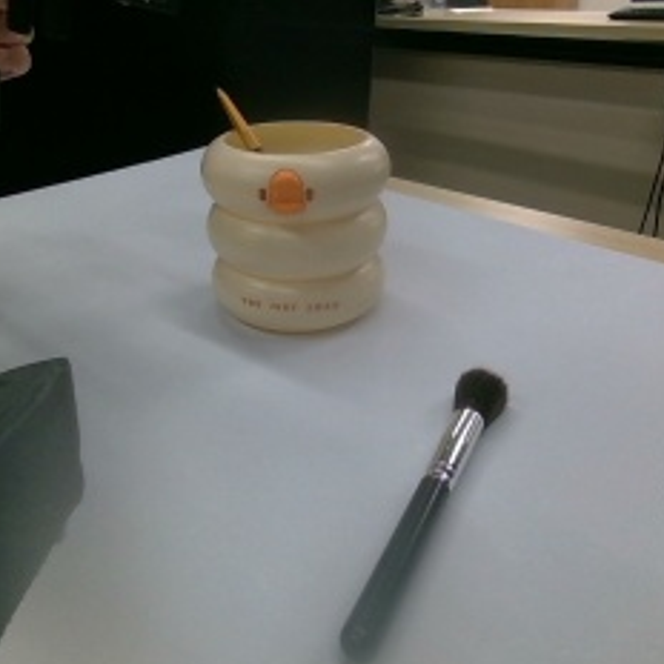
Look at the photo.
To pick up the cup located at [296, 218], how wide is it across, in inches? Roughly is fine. Around 4 in, I'd say.
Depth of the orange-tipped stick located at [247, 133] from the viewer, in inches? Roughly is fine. Somewhere near 14 in.
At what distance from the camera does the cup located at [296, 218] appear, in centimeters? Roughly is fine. Approximately 31 cm.
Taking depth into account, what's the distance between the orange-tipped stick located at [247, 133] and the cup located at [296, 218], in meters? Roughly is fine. My estimate is 0.08 m.
